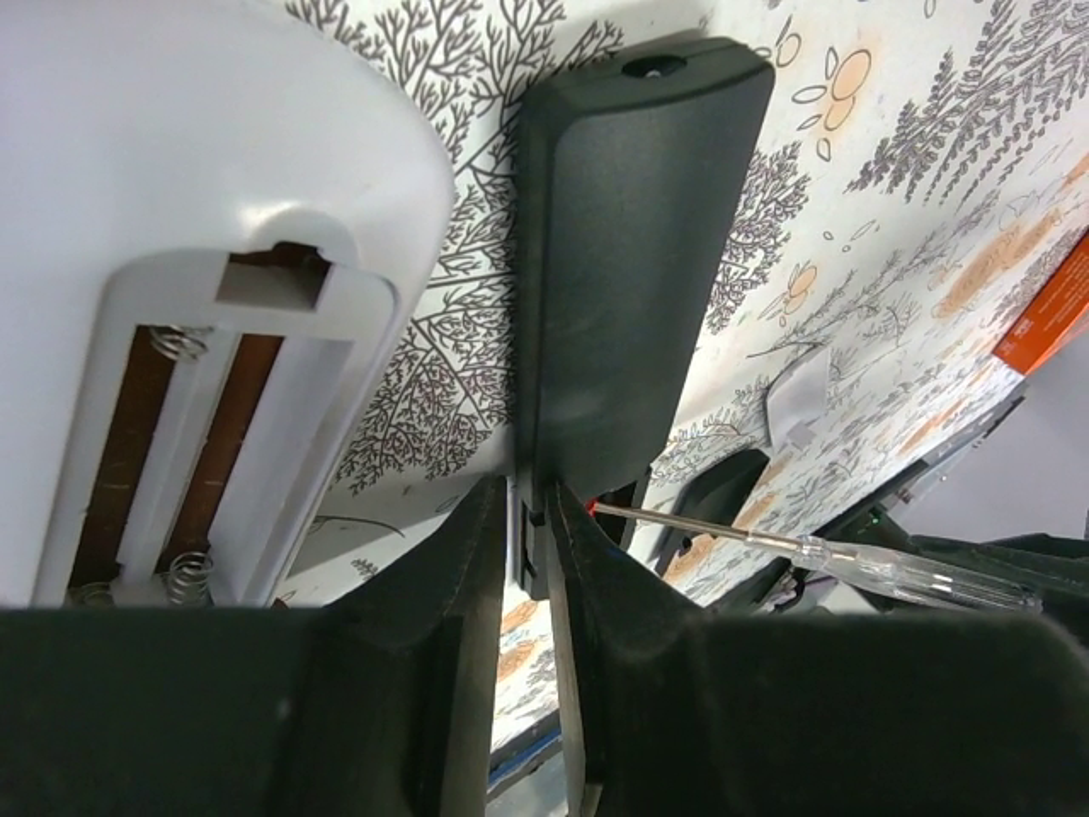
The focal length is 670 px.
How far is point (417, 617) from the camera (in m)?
0.074
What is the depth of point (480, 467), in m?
0.144
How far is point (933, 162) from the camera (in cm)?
17.7
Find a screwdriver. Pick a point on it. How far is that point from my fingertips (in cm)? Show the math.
Where the fingertips would meet: pixel (525, 495), depth ≈ 14.9 cm
Screwdriver: pixel (894, 574), depth ≈ 18.0 cm
Forward = object depth - fingertip depth = 18.0 - 14.9 = 3.1 cm
Right of the fingertips ≈ 10.0 cm
Down from the fingertips ≈ 2.5 cm
Total distance = sqrt(forward^2 + right^2 + down^2) = sqrt(3.1^2 + 10.0^2 + 2.5^2) = 10.8 cm
